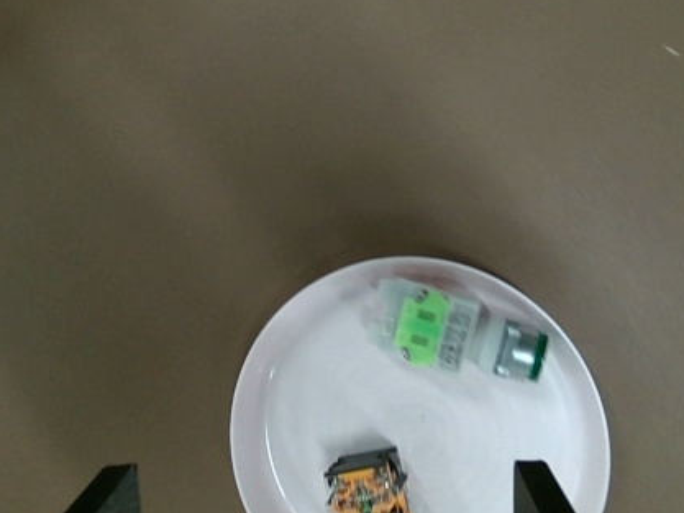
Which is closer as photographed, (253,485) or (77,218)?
(253,485)

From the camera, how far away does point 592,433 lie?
0.293 m

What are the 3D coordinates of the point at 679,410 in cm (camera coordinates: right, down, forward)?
(15.9, 7.3, 29.3)

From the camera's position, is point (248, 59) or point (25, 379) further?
point (25, 379)

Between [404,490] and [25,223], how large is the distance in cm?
26.1

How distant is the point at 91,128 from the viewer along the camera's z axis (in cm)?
36.2

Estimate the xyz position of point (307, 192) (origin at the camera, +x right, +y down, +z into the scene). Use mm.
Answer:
(-18, -34, 333)

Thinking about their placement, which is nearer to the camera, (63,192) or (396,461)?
(396,461)

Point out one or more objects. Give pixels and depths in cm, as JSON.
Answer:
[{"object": "orange switch", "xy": [374, 503], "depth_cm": 30.3}, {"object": "plate", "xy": [299, 404], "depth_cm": 33.5}]

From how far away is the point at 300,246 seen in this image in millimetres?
335

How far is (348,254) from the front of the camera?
329mm

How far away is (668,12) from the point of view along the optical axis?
287 mm

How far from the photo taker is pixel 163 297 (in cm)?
35.5

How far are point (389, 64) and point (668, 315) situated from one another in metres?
0.182

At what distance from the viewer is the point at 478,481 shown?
12.42 inches

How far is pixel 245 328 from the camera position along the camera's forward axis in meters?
0.344

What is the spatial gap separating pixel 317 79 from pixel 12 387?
253 millimetres

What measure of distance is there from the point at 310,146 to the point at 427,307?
106 mm
